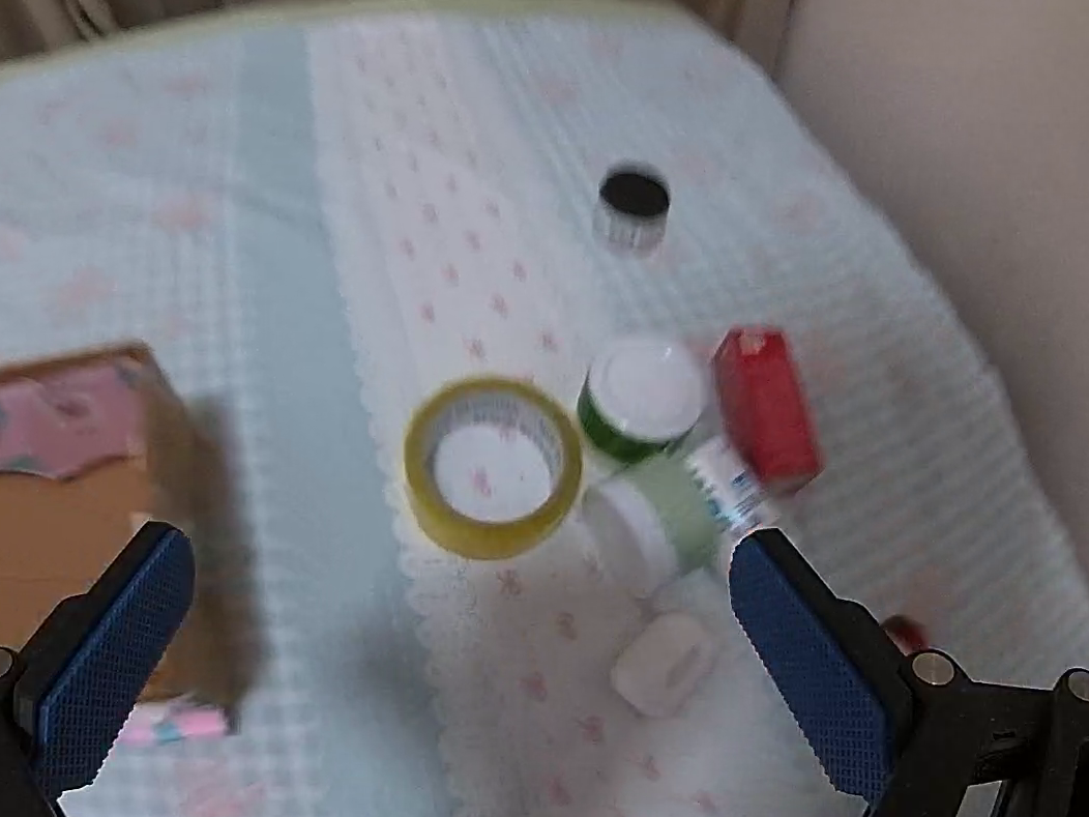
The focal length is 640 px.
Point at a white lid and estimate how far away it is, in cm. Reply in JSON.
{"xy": [646, 386], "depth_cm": 35.8}
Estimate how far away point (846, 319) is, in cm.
44.0
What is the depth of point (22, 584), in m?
0.291
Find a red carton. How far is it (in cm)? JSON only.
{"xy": [761, 396], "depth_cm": 35.0}
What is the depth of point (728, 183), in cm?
53.2
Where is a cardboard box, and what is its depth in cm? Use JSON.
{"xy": [12, 508], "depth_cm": 31.6}
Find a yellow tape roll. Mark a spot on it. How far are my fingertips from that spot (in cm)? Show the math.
Where the fingertips would meet: at (464, 530), depth ≈ 13.1 cm
Yellow tape roll: at (491, 401), depth ≈ 37.9 cm
Forward = object depth - fingertip depth = 37.9 - 13.1 = 24.8 cm
Right of the fingertips ≈ 1.6 cm
Down from the fingertips ≈ -1.3 cm
Distance = √(forward² + right² + down²) = √(24.8² + 1.6² + (-1.3)²) = 24.9 cm
